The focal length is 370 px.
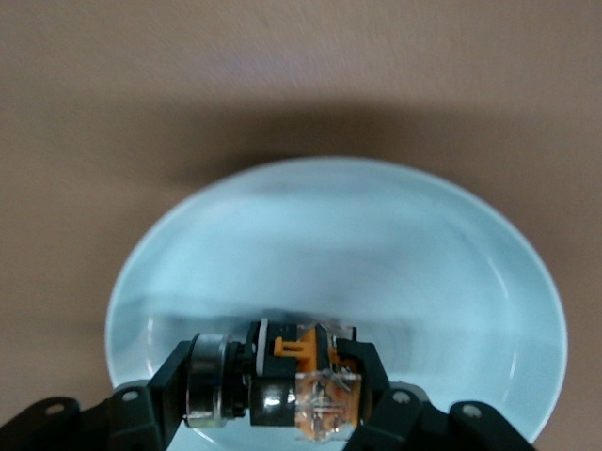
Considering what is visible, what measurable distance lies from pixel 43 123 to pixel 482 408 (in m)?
0.175

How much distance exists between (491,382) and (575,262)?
0.202ft

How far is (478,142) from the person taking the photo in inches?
5.07

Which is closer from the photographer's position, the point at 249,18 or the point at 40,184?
the point at 249,18

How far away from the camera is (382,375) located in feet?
0.414

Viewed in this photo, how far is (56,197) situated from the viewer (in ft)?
0.470

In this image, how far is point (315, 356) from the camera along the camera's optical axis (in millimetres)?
136

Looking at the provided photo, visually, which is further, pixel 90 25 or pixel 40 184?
pixel 40 184

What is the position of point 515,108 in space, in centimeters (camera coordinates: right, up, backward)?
(7.3, 4.1, -12.4)

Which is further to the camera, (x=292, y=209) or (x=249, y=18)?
(x=292, y=209)

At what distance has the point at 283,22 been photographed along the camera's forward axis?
118 mm

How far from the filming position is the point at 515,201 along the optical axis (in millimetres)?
136

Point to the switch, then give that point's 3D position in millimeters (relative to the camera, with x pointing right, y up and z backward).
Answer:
[306,381], at (1, -55, -129)

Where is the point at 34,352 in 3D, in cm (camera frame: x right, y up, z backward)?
(-12.8, -6.0, -17.2)

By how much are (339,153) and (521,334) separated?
10.3cm

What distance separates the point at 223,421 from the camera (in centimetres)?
13.2

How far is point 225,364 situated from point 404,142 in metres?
0.104

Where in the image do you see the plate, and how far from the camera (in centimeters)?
[376,244], 14.4 centimeters

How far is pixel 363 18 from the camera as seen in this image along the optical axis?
11.7 centimetres
